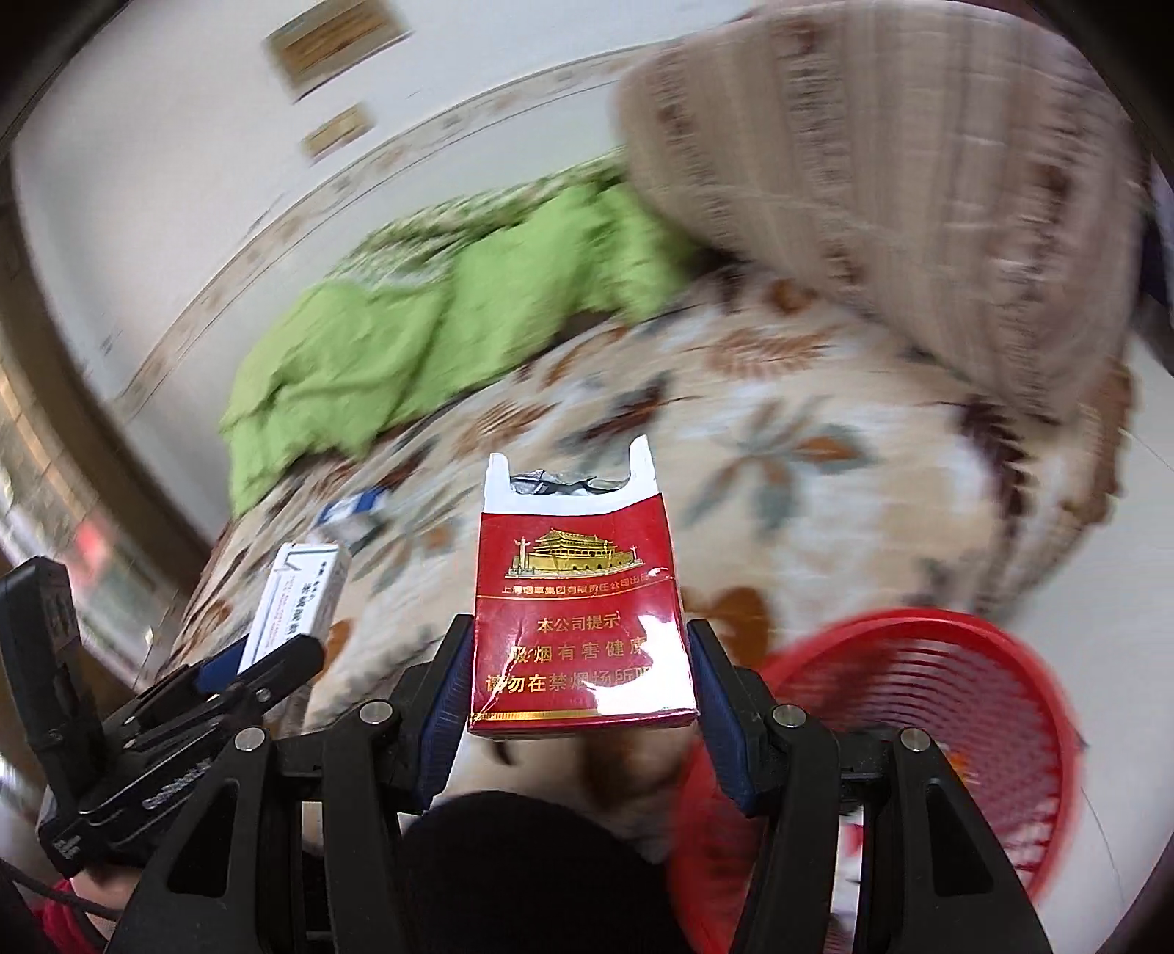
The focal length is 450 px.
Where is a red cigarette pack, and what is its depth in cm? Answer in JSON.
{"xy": [577, 630], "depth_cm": 11.0}
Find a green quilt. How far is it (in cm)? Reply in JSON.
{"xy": [458, 289], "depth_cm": 73.9}
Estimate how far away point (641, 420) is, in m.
0.448
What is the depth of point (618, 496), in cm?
13.2
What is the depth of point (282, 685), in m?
0.136
